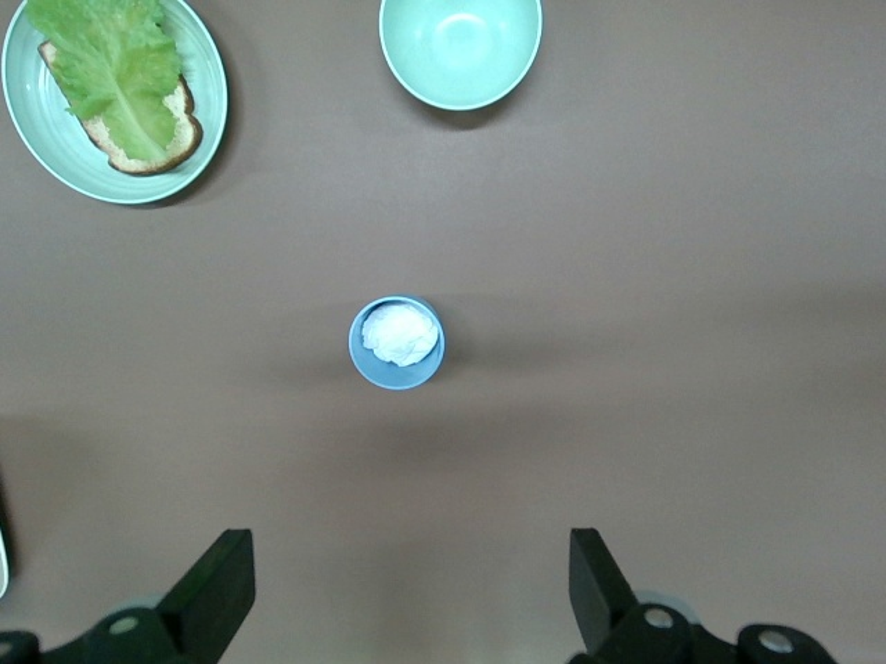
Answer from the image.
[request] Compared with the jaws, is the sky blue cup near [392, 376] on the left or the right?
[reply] left
